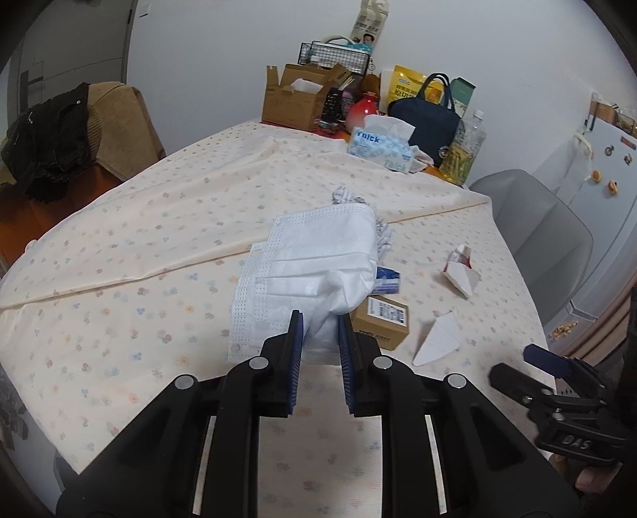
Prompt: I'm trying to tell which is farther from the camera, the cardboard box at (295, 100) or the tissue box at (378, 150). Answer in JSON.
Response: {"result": "cardboard box"}

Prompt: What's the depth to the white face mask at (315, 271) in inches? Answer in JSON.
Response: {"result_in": 4.9}

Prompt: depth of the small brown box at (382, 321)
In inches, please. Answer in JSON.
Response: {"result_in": 6.8}

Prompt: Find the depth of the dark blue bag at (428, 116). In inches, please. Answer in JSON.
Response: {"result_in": 22.5}

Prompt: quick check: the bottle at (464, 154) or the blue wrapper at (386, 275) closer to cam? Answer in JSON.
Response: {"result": "blue wrapper"}

